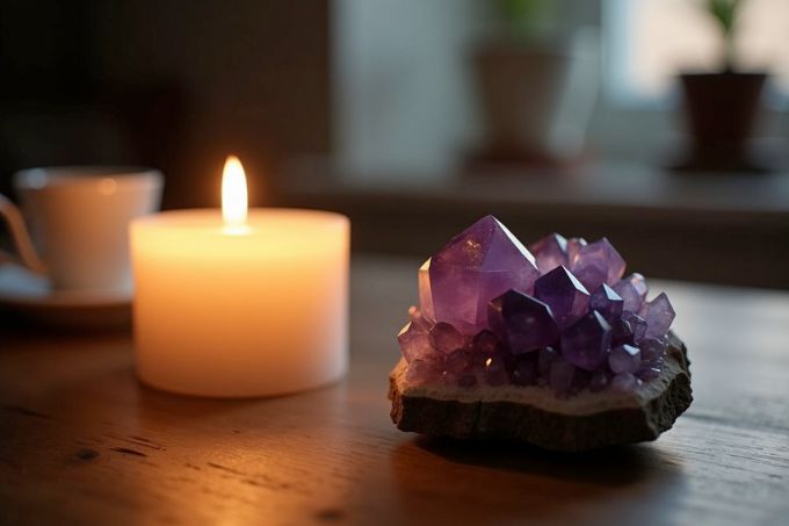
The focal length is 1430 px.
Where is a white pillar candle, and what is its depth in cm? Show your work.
Pixel: (240, 298)
Edge pixels: (134, 303), (347, 294)
Apparent span = √((347 - 134)² + (303 - 294)²) = 213 px
Physical span ≈ 7.4 cm
Depth = focal length × physical span / apparent span = 1430 × 7.4 / 213 = 49.7 cm
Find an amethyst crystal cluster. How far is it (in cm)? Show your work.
Pixel: (533, 316)
Edge pixels: (412, 307), (670, 325)
Apparent span = √((670 - 412)² + (325 - 307)²) = 259 px
Physical span ≈ 7.8 cm
Depth = focal length × physical span / apparent span = 1430 × 7.8 / 259 = 43.1 cm
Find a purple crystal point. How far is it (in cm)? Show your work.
Pixel: (477, 273)
Edge pixels: (435, 315), (514, 237)
Apparent span = √((514 - 435)² + (315 - 237)²) = 111 px
Physical span ≈ 3.4 cm
Depth = focal length × physical span / apparent span = 1430 × 3.4 / 111 = 43.8 cm
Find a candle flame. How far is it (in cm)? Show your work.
Pixel: (233, 193)
Edge pixels: (232, 156), (234, 225)
Apparent span = √((234 - 232)² + (225 - 156)²) = 69 px
Physical span ≈ 2.6 cm
Depth = focal length × physical span / apparent span = 1430 × 2.6 / 69 = 53.9 cm
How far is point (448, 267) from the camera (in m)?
0.44
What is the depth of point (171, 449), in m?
0.44
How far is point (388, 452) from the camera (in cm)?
43.6
